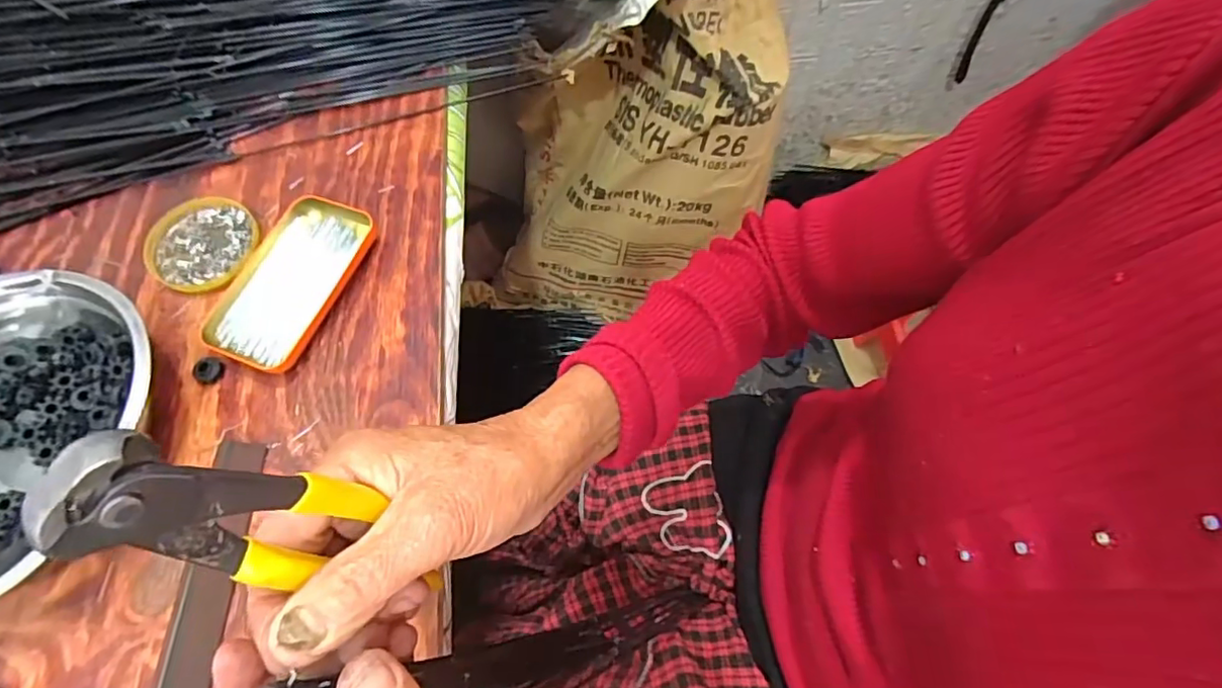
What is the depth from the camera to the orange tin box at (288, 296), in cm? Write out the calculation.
Opposite edges: (341, 203), (237, 362)
Actual size across the view: about 14.7 cm
Size in the image = sqrt((341 - 237)^2 + (362 - 203)^2) = 190 px
Focal length: about 590 px
Distance from the camera = focal length * actual size / size in the image = 590 * 14.7 / 190 = 45.6 cm
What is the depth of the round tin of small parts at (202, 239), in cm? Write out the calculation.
Opposite edges: (144, 242), (259, 242)
Actual size across the view: about 9.3 cm
Size in the image = 259 - 144 = 115 px
Distance from the camera = focal length * actual size / size in the image = 590 * 9.3 / 115 = 47.7 cm
